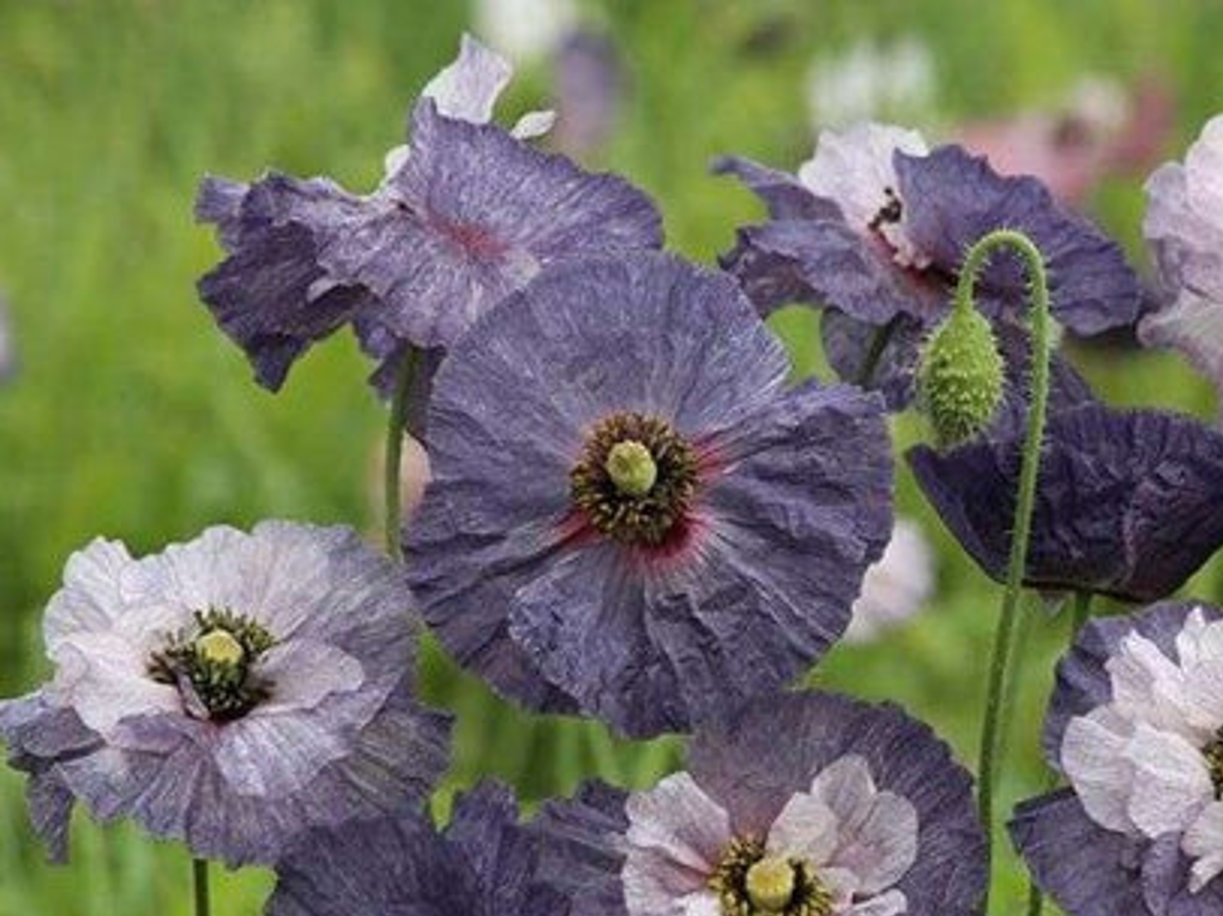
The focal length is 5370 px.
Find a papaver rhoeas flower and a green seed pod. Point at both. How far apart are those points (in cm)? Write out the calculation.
Papaver rhoeas flower: at (640, 498), depth ≈ 77.2 cm
Green seed pod: at (959, 378), depth ≈ 78.4 cm
Offset in the image plane ≈ 4.9 cm
Depth offset = 78.4 - 77.2 = 1.2 cm
Total distance = √(offset in the image plane² + depth offset²) = √(4.9² + 1.2²) = 5.0 cm
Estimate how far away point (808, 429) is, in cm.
77.3
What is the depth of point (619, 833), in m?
0.773
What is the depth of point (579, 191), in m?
0.811
